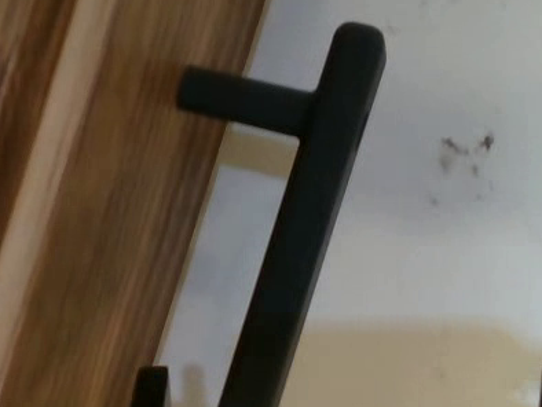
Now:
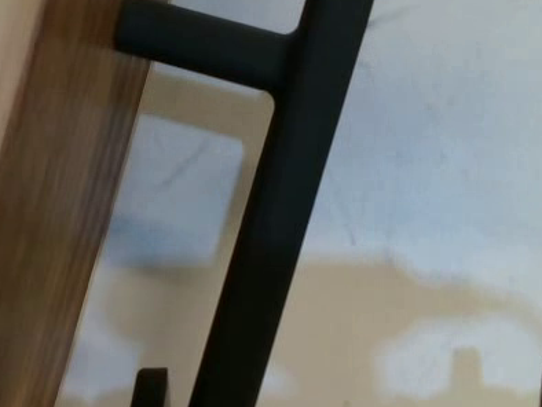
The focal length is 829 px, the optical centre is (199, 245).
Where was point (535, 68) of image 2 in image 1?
out of view
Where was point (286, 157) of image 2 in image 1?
moved
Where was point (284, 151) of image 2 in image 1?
moved
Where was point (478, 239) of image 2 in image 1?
out of view
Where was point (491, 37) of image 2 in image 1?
out of view
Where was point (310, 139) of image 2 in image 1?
moved
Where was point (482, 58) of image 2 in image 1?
out of view
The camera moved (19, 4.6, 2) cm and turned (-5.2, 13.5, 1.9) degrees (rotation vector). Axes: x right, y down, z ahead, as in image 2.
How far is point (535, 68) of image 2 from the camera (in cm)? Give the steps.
Same point in image 1: out of view, so can't triangulate
Depth ≈ 25.3 cm
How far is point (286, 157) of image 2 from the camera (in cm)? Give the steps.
Same point in image 1: it moved, so can't triangulate
Depth ≈ 17.4 cm
